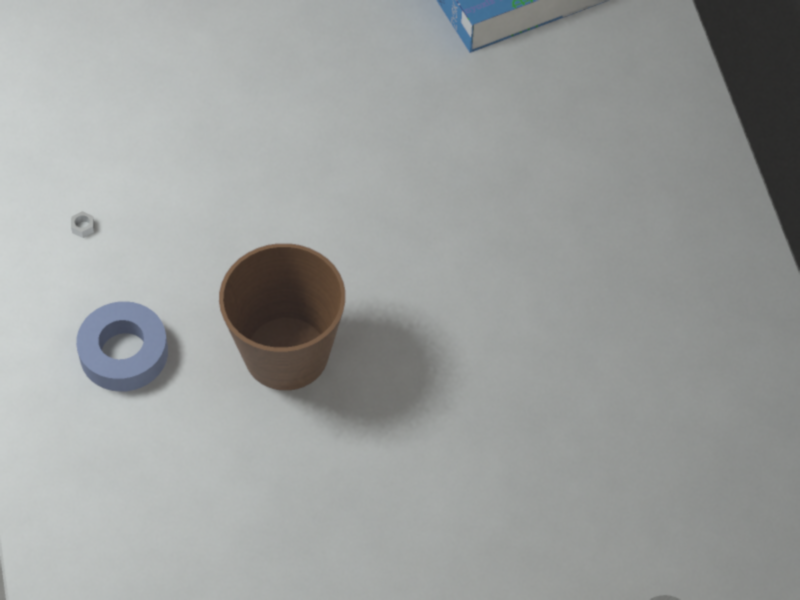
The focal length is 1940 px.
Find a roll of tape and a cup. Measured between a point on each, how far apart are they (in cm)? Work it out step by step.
Roll of tape: at (132, 366), depth ≈ 135.3 cm
Cup: at (283, 312), depth ≈ 138.8 cm
Gap across the image ≈ 11.0 cm
Depth gap = 138.8 - 135.3 = 3.5 cm
Distance = sqrt(gap across the image^2 + depth gap^2) = sqrt(11.0^2 + 3.5^2) = 11.5 cm
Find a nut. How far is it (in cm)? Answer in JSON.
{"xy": [79, 219], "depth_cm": 143.3}
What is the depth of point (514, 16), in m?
1.515
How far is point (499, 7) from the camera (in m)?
1.504
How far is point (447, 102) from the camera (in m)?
1.499
